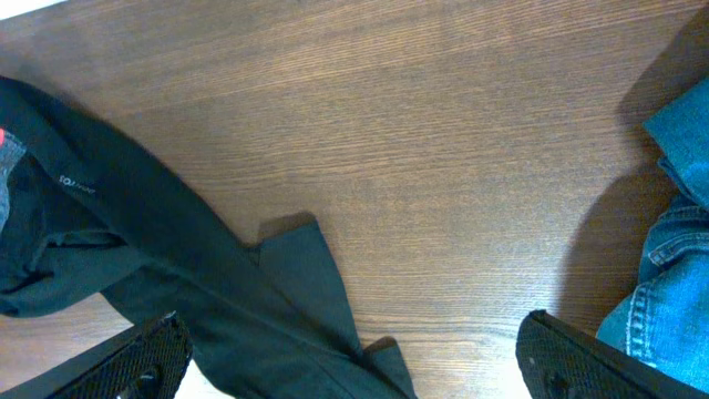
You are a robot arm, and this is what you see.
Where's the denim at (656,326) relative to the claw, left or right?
Right.
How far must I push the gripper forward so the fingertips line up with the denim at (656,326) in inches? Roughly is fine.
Approximately 5 inches.
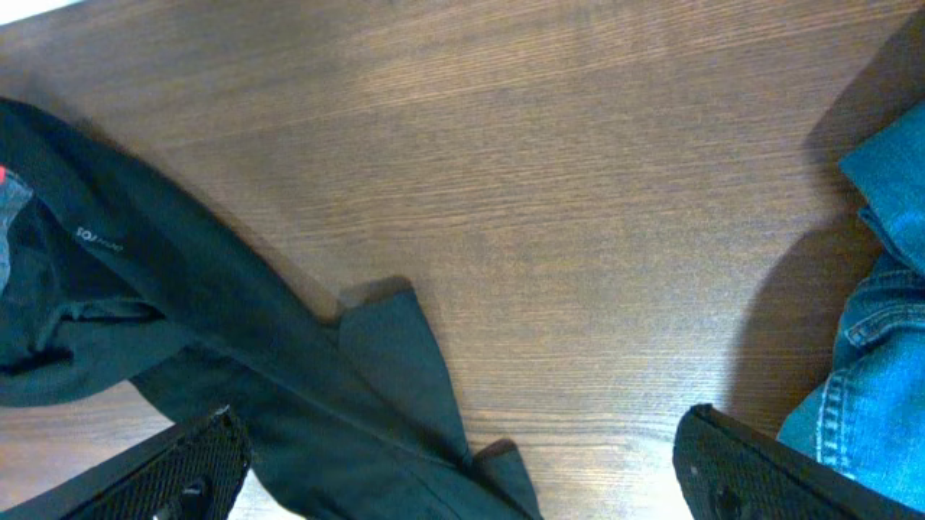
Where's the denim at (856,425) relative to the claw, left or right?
Right.
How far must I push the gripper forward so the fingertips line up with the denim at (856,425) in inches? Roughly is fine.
Approximately 5 inches.
